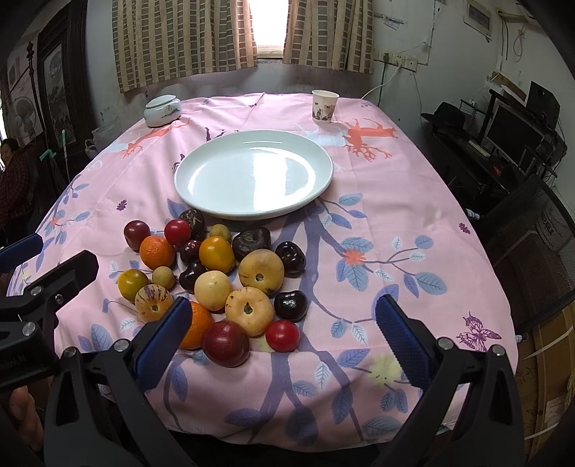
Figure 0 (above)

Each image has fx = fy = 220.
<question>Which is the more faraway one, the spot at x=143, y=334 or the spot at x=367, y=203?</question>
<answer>The spot at x=367, y=203</answer>
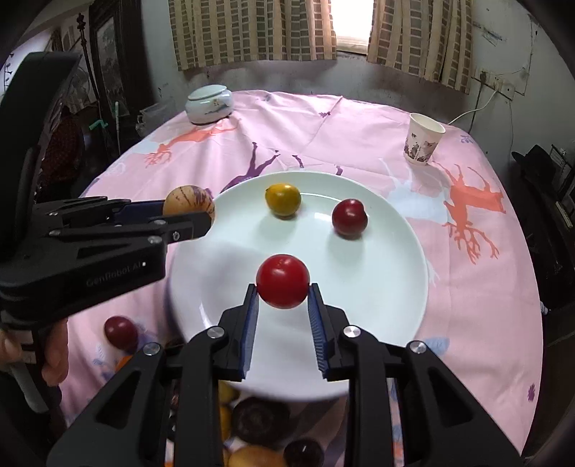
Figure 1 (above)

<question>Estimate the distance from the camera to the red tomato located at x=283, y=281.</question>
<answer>0.108 m</answer>
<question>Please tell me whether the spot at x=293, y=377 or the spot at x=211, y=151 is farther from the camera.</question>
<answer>The spot at x=211, y=151</answer>
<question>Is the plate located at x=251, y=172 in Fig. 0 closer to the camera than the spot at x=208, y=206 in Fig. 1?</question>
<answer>No</answer>
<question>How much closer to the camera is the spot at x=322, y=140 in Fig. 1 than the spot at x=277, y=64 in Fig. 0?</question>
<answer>0.561 m</answer>
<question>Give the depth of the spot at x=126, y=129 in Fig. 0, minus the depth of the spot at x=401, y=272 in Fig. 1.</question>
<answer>0.973 m</answer>
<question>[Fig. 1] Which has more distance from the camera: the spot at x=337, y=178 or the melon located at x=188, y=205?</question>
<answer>The spot at x=337, y=178</answer>
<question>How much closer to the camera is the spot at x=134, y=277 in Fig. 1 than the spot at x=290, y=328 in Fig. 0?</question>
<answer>0.107 m</answer>
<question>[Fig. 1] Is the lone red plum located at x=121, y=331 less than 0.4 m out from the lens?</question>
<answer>Yes</answer>
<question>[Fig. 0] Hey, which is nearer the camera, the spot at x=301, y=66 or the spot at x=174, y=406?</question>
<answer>The spot at x=174, y=406</answer>
